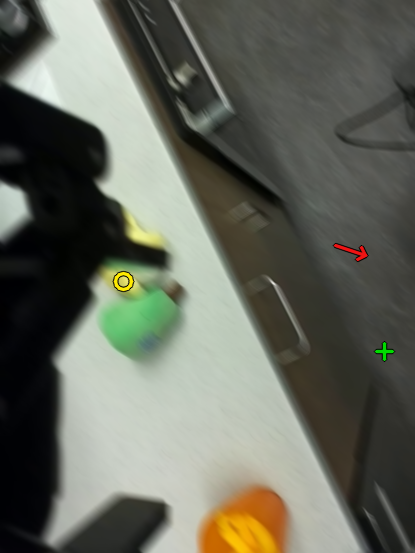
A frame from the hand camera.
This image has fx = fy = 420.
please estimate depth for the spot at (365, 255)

49.2 inches

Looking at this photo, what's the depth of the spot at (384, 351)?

47.5 inches

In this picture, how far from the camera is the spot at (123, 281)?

18.3 inches

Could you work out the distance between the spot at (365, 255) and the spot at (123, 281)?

38.0 inches

